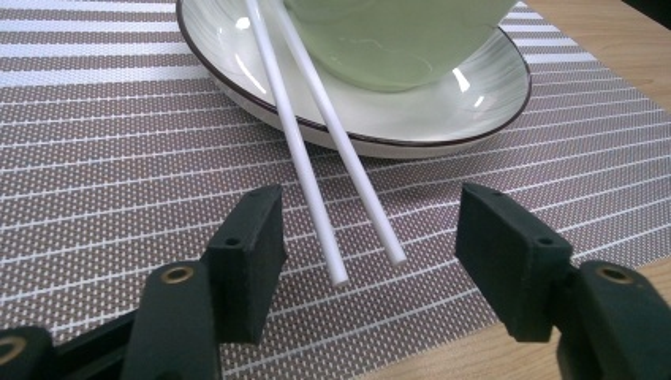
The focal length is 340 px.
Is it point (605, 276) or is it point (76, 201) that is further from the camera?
point (76, 201)

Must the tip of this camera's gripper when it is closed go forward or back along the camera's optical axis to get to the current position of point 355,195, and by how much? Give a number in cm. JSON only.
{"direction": "forward", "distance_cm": 3.4}

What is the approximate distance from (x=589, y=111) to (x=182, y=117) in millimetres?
250

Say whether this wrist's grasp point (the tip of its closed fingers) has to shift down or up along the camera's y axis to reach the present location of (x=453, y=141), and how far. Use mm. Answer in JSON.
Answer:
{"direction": "up", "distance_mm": 26}

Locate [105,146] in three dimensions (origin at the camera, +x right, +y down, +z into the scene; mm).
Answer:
(-94, -18, 139)

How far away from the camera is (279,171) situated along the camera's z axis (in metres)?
0.148

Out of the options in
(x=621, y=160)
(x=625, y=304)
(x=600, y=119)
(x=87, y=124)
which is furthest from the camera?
(x=600, y=119)

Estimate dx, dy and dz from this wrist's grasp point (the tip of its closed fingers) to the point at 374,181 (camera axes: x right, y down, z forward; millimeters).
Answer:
(7, -11, 41)

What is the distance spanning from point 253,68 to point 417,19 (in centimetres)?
8.7

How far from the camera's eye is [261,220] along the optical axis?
0.255 feet

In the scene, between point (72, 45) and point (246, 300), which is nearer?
point (246, 300)

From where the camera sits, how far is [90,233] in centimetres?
11.6

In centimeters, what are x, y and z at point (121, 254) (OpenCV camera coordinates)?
(-7.2, 2.1, 11.4)

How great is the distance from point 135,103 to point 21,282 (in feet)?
0.283

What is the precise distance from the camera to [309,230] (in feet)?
0.435

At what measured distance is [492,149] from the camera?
0.184 metres

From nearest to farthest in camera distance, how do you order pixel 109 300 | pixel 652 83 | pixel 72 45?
pixel 109 300 → pixel 72 45 → pixel 652 83

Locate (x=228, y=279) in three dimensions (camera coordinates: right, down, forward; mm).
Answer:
(-21, 18, 68)

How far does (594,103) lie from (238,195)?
0.247 meters

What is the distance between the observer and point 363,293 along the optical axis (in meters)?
0.121

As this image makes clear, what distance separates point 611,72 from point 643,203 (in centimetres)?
15.0

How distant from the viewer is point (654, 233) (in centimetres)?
16.7

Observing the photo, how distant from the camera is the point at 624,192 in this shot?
0.182 metres

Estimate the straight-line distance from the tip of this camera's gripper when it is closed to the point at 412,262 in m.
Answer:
0.034

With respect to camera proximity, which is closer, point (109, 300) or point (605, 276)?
point (605, 276)

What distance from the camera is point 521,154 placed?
0.186 meters
